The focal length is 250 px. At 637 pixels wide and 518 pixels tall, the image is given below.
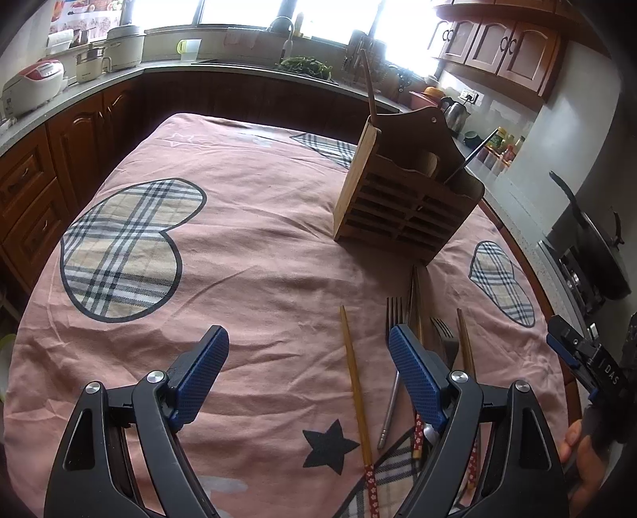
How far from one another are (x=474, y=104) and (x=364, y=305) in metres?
1.73

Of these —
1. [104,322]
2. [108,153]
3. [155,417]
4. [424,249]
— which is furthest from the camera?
[108,153]

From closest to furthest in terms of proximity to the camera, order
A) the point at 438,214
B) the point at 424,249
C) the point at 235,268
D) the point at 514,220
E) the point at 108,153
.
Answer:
the point at 235,268 < the point at 438,214 < the point at 424,249 < the point at 514,220 < the point at 108,153

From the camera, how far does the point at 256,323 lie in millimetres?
191

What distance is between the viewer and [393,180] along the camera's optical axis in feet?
0.74

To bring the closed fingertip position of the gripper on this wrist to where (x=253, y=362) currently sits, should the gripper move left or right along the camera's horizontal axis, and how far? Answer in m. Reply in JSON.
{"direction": "left", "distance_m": 0.039}

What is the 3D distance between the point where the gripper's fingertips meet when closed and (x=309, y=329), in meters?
0.07

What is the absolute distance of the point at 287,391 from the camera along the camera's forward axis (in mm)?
161

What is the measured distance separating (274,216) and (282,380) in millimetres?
182

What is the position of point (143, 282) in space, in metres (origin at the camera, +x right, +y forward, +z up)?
(-0.141, 0.179, -0.018)

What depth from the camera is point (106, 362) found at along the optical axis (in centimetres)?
12.7

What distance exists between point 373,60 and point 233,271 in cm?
164.9

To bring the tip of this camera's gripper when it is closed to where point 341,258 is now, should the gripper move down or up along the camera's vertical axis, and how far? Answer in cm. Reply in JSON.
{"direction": "up", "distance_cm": 3.9}

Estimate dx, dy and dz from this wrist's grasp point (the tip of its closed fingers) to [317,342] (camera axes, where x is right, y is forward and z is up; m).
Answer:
(0.010, 0.066, -0.032)

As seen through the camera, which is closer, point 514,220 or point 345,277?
point 345,277

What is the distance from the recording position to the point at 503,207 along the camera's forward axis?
1.636ft

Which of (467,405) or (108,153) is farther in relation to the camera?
(108,153)

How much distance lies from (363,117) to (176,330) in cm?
131.8

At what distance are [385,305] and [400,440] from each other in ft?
0.45

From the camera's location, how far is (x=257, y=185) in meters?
0.32

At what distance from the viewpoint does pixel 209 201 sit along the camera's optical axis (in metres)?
0.27

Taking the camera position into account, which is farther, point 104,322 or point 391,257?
point 391,257

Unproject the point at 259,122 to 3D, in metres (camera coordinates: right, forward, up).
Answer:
(-0.251, 1.143, 0.737)

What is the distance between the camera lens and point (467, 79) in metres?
1.10

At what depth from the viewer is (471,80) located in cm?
106.5

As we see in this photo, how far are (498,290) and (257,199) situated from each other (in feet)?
1.34

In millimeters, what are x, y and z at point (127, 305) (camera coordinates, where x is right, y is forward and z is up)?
(-148, 161, -36)
